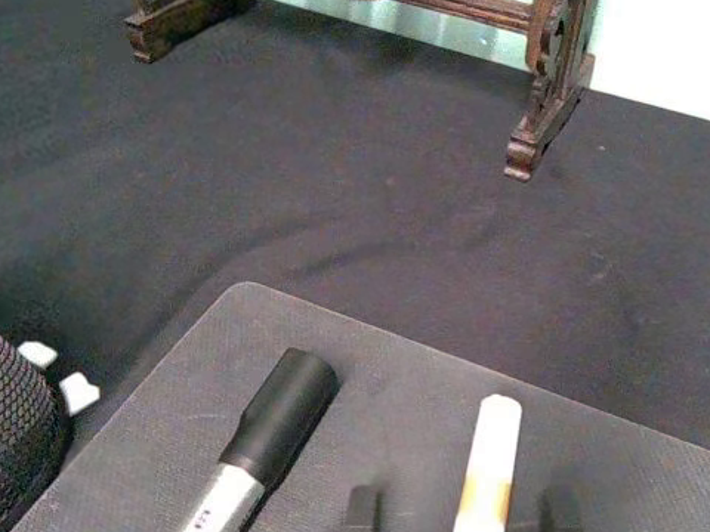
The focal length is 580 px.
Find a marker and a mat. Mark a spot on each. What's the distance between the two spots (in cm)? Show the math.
Marker: pixel (487, 457), depth ≈ 18.4 cm
Mat: pixel (675, 470), depth ≈ 19.4 cm
Difference in the image plane ≈ 6.4 cm
Depth difference = 19.4 − 18.4 = 1.0 cm
Total distance = √(difference in the image plane² + depth difference²) = √(6.4² + 1.0²) = 6.5 cm
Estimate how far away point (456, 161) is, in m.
0.30
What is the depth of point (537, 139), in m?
0.28
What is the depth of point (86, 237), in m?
0.26
